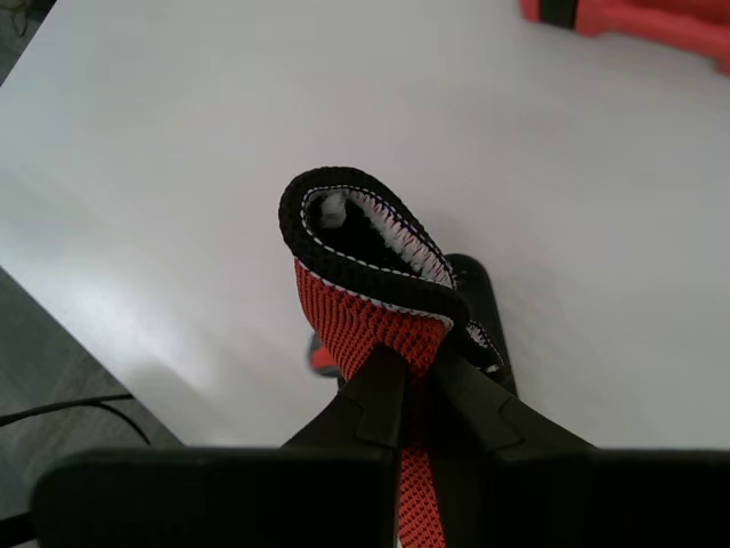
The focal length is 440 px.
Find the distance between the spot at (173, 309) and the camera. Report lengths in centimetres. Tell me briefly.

Estimated at 48.1 centimeters.

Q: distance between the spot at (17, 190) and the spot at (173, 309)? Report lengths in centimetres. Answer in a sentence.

I'd say 33.4 centimeters.

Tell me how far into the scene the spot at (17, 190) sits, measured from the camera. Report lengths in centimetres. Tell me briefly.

60.1 centimeters or so.

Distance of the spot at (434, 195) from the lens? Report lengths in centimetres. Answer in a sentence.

It's roughly 40.1 centimeters from the lens.

